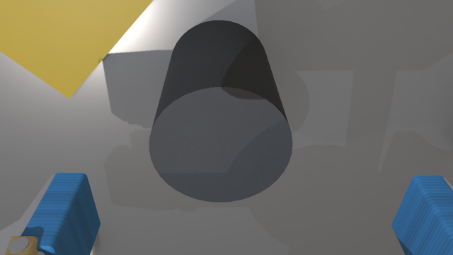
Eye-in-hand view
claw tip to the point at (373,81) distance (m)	0.080
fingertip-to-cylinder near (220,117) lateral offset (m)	left 0.009
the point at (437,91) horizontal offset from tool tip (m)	right 0.087
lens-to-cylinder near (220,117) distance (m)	0.095
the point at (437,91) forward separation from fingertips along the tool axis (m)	0.053
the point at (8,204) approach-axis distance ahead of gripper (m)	0.047
